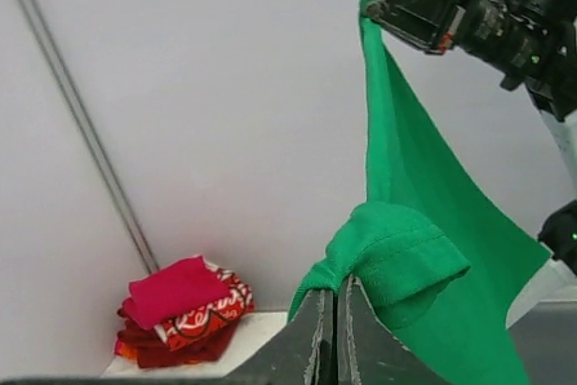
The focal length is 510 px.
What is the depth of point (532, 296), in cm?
73.6
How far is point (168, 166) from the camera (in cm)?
110.9
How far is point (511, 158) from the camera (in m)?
0.929
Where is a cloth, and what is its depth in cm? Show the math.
Location: (182, 287)
Endpoints: (124, 311), (215, 273)
Apparent size = sqrt((215 - 124)^2 + (311 - 273)^2) = 99 px
Physical size: about 20.6 cm
Depth = focal length * physical size / apparent size = 510 * 20.6 / 99 = 106.1 cm
